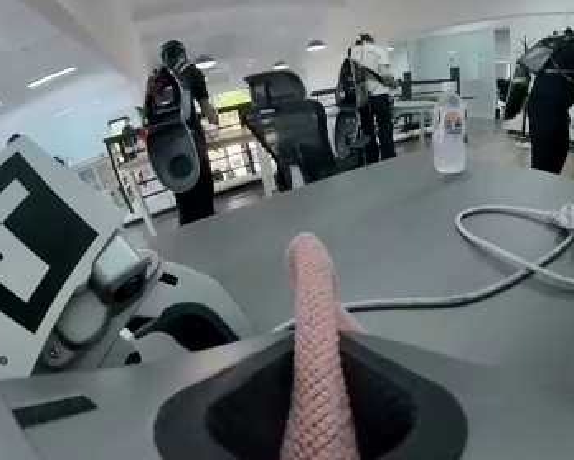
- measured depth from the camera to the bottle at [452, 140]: 0.44 m.
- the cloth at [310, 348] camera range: 0.09 m.
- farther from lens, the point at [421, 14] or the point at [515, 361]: The point at [421, 14].
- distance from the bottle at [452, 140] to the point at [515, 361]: 0.46 m.
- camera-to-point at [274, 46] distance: 4.26 m.
